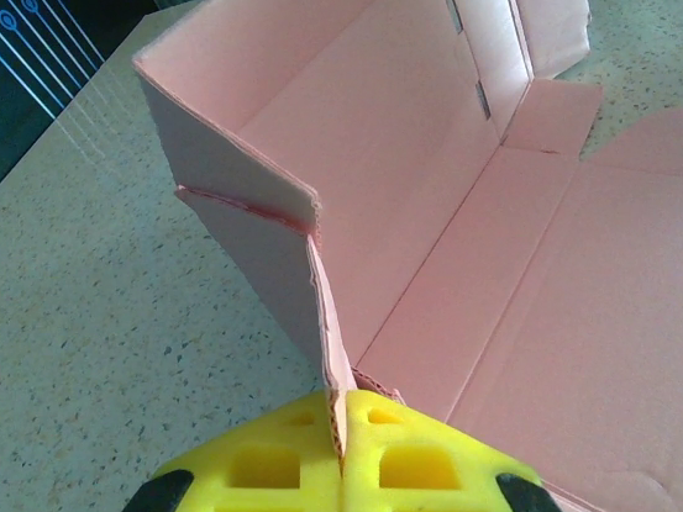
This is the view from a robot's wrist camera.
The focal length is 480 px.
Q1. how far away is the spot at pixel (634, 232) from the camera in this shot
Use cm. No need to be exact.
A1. ~19 centimeters

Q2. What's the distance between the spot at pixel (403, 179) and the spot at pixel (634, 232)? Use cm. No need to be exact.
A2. ~9 centimeters

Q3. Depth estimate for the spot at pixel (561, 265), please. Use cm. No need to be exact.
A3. ~19 centimeters

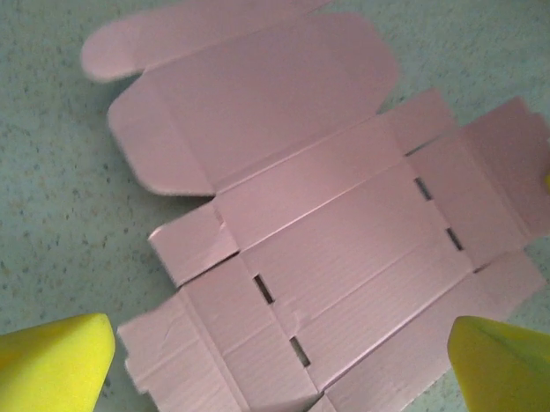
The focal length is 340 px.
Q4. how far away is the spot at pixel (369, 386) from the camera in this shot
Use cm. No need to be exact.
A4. ~22 centimeters

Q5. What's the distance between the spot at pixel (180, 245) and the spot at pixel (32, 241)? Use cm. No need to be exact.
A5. ~9 centimeters

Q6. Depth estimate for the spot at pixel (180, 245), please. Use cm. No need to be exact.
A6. ~22 centimeters

